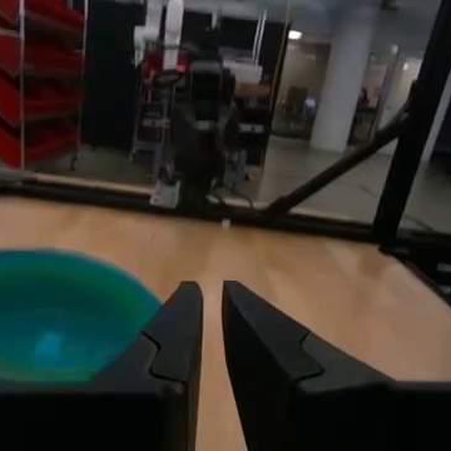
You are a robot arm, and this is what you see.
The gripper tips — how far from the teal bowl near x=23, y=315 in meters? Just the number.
0.203
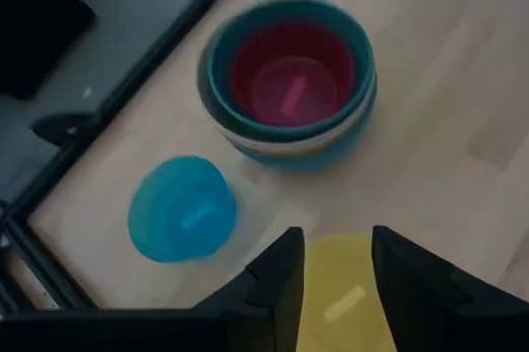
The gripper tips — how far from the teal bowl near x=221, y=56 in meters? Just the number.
0.262
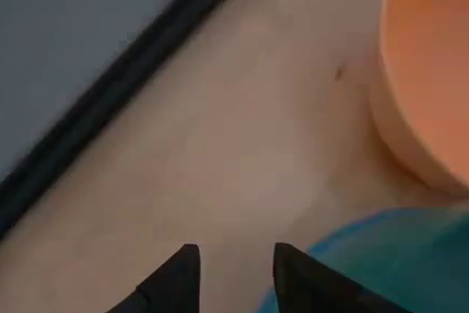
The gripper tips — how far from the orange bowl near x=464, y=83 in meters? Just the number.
0.208
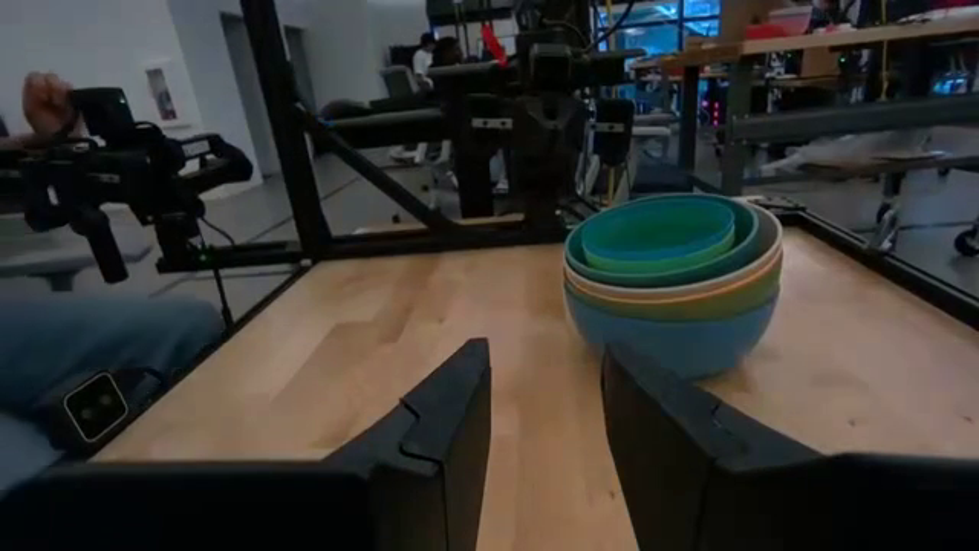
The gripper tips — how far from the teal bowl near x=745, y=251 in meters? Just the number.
0.286
